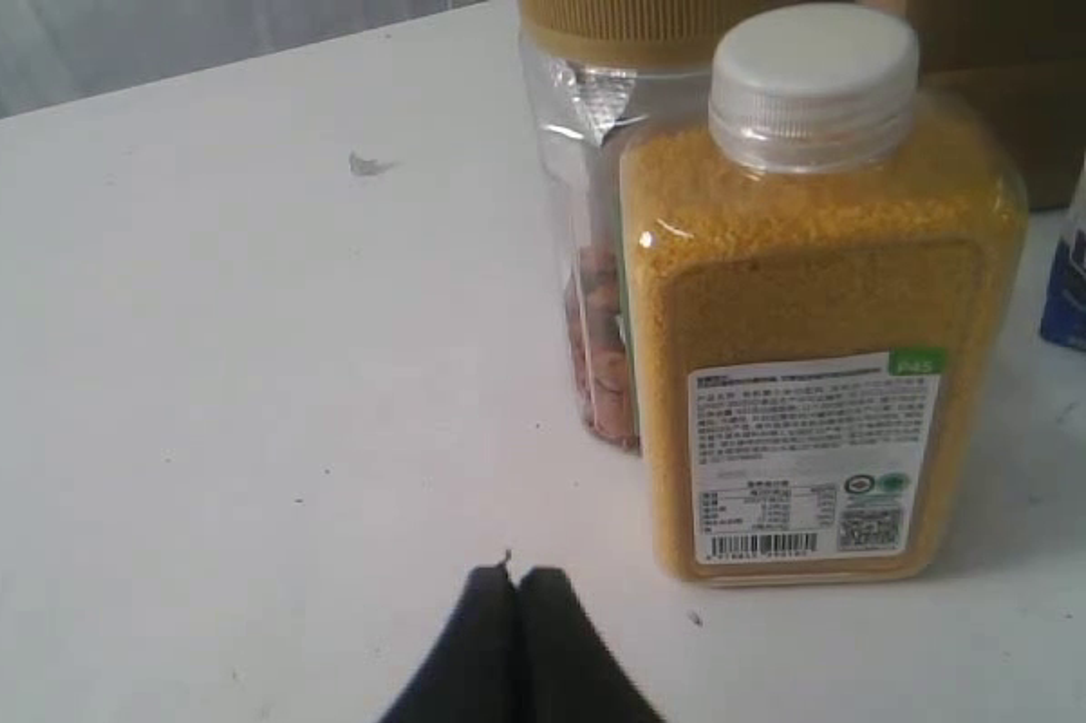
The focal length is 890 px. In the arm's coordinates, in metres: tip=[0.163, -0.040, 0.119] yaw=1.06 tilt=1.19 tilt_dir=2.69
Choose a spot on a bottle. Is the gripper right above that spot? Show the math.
Bottle: at (815, 346)
Going straight down, the gripper lands: below the image
Gap right in the image ≈ 0.064 m
Gap up in the image ≈ 0.089 m
Image right, in the arm's axes = (cos(yaw), sin(yaw)) = (cos(1.06), sin(1.06)) = (0.489, 0.872)
Image up, in the arm's axes = (-sin(yaw), cos(yaw)) = (-0.872, 0.489)
Move = gap right · image right + gap up · image up = 0.064 · (0.489, 0.872) + 0.089 · (-0.872, 0.489) = (-0.046, 0.099) m
New position = tip + move = (0.163, -0.040) + (-0.046, 0.099) = (0.117, 0.059) m
Length of the move = √((-0.046)² + 0.099²) = 0.109 m
Lined up (within 0.02 m)? 0.109 ≥ 0.02, so no
